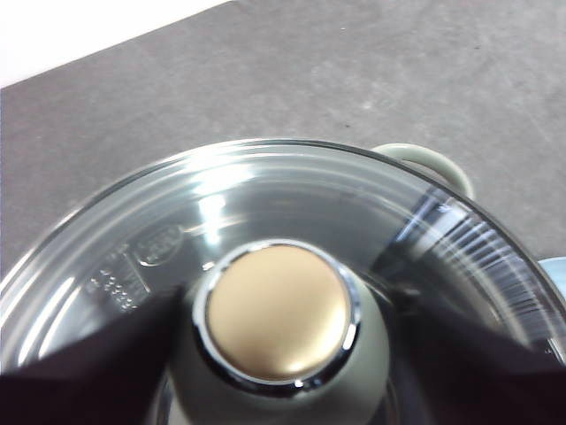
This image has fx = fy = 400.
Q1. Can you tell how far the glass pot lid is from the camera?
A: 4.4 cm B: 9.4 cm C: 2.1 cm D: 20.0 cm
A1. D

